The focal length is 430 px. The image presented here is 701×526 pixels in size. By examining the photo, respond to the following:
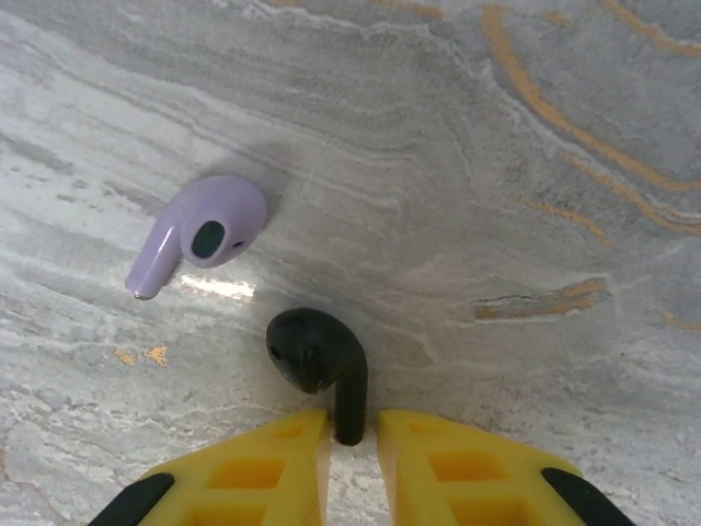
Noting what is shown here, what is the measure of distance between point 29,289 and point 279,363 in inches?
2.15

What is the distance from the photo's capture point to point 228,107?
7.1cm

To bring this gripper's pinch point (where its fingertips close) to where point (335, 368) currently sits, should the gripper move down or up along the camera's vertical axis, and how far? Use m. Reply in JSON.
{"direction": "up", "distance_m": 0.017}

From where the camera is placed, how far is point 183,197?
70mm

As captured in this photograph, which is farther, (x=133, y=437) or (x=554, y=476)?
(x=133, y=437)

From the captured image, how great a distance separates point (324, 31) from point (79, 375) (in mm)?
86

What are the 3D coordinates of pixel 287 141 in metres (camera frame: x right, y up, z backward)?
(-0.011, 0.020, -0.072)

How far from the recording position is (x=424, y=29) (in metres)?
0.065

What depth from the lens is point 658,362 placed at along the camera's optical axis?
0.082 meters

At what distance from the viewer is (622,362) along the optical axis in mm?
82

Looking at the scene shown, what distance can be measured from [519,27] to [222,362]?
8.0 cm

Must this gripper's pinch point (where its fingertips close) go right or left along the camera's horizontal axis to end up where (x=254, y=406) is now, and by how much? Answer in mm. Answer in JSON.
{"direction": "left", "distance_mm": 22}

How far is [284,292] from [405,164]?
0.107ft

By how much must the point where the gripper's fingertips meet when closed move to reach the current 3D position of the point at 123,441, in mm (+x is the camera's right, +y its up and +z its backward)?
(-54, -6, -5)

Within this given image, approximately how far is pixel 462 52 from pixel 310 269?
4.4cm

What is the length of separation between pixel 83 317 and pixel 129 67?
50mm

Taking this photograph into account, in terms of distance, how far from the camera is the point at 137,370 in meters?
0.091

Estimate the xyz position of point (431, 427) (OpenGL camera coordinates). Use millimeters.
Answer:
(15, -30, -79)

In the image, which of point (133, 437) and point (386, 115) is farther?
point (133, 437)

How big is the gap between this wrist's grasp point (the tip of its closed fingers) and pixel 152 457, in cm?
4.9

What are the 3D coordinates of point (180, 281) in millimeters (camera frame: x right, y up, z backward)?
(-33, -3, -83)

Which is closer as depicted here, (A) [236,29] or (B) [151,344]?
(A) [236,29]

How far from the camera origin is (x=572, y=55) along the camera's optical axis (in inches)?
2.54

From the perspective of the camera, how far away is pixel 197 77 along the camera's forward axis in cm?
6.9

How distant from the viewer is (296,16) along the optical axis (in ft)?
0.214
